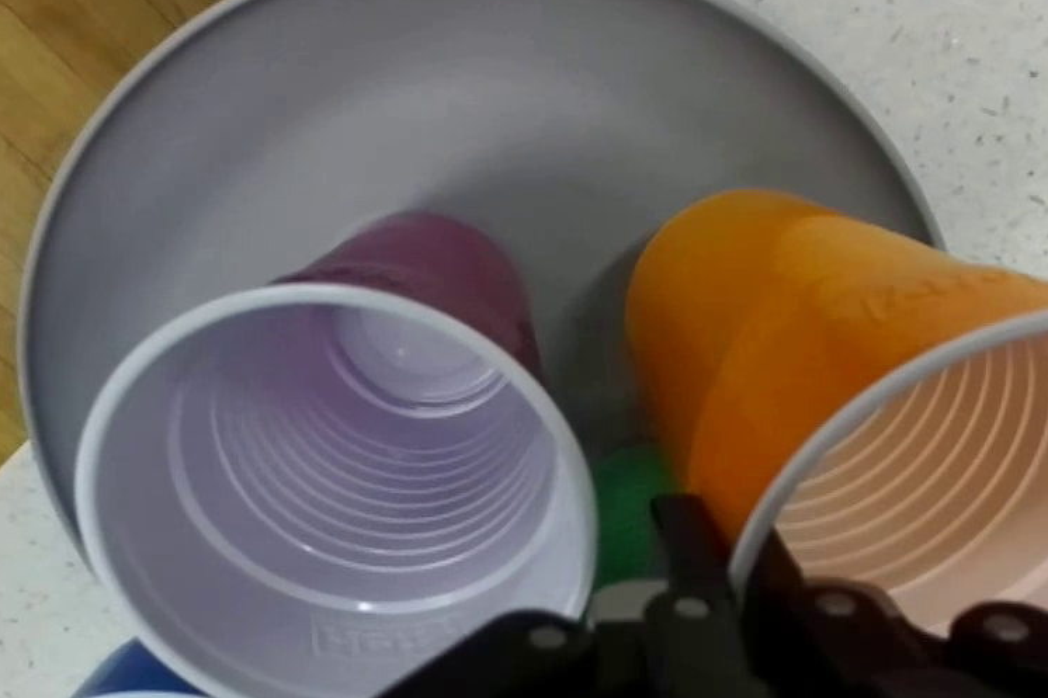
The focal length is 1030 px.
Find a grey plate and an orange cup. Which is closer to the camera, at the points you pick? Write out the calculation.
Grey plate: pixel (540, 97), depth ≈ 25.9 cm
Orange cup: pixel (995, 438), depth ≈ 20.4 cm
Comparison: 20.4 < 25.9
Closer to the camera: orange cup
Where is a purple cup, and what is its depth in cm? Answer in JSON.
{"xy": [333, 488], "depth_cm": 25.8}
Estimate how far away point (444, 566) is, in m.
0.23
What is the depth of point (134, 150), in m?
0.26
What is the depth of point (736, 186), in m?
0.27
